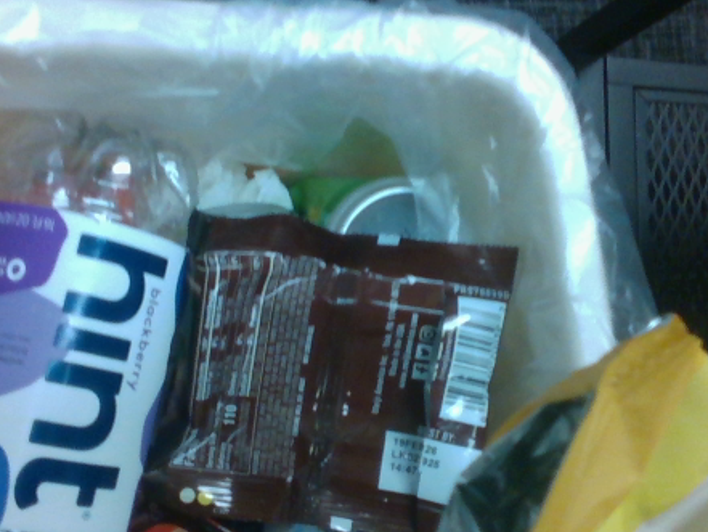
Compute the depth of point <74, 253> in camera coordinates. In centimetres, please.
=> 31.2 cm or so.
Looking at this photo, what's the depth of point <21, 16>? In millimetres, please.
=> The depth is 323 mm.
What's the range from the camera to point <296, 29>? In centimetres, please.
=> I'd estimate 34.8 cm.
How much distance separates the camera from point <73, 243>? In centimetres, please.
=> Its depth is about 31.2 cm.
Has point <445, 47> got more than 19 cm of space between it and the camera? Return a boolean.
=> true
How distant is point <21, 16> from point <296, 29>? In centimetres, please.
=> The distance is about 9.3 cm.
